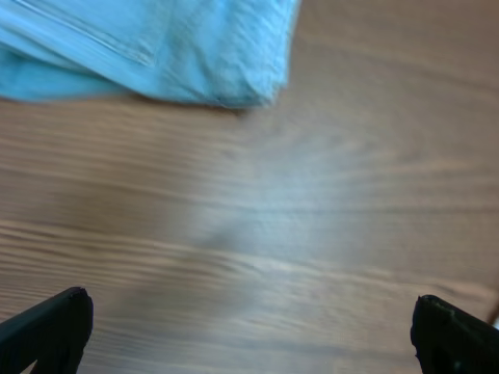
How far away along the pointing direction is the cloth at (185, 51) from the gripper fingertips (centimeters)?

21.1

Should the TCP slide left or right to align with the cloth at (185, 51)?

left

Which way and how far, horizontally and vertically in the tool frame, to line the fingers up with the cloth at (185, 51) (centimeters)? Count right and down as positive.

-5.4, -5.2

